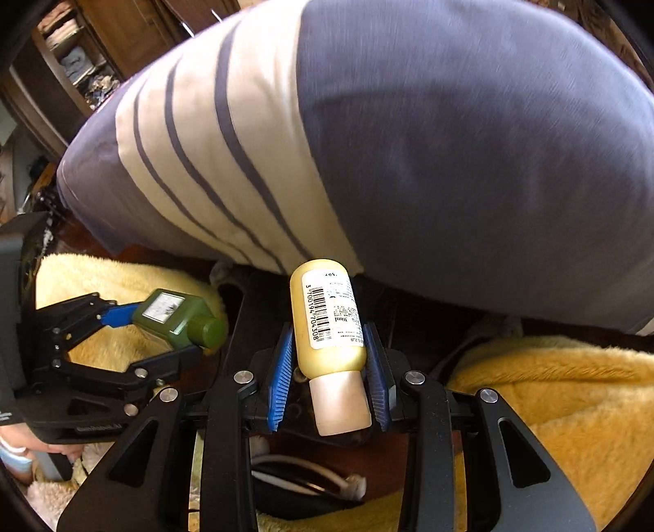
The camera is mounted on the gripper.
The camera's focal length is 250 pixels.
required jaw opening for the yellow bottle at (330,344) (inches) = 1.1
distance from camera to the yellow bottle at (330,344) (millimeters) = 97
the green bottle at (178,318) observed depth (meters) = 0.140
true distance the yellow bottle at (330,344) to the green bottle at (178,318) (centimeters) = 10.6
